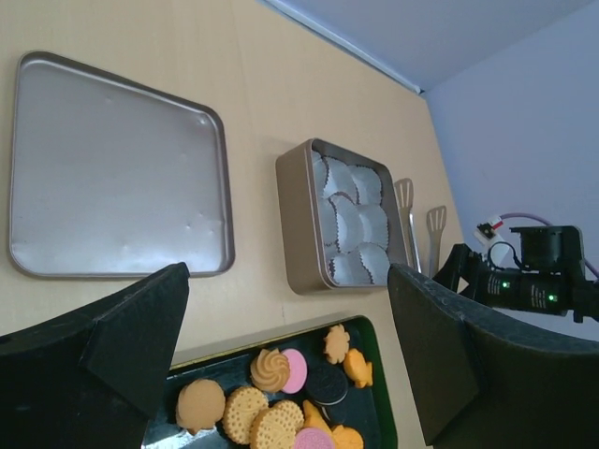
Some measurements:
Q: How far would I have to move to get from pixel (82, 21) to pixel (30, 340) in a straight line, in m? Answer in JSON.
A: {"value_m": 0.370}
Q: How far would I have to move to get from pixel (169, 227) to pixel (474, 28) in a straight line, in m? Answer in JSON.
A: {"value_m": 0.721}
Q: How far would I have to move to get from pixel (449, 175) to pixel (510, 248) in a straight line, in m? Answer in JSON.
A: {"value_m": 0.378}
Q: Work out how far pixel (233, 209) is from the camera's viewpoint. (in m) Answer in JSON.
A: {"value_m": 0.403}
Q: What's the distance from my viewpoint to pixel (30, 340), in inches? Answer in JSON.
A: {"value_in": 2.9}
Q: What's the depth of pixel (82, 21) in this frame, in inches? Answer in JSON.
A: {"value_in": 13.2}
